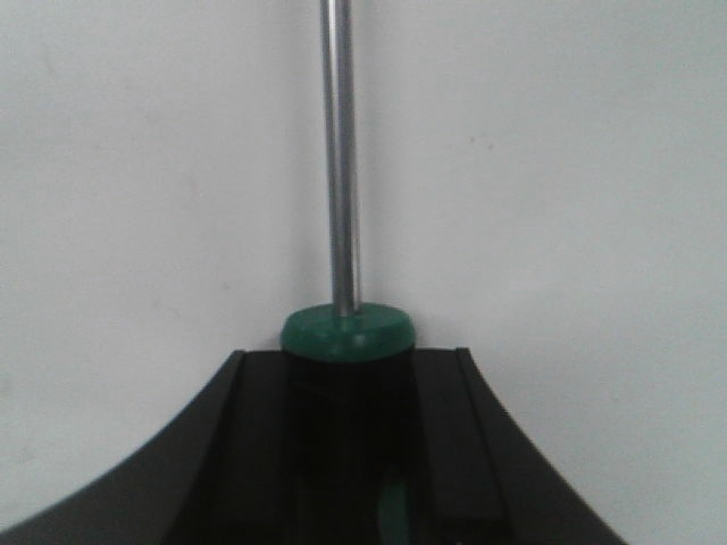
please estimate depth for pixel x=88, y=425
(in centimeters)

12.9 cm.

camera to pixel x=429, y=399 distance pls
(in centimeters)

8.9 cm.

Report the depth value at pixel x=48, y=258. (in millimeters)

123 mm.

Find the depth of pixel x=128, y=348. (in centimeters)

12.7 cm.

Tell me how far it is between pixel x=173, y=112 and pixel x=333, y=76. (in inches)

1.5 in.

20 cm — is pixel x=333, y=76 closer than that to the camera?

Yep.

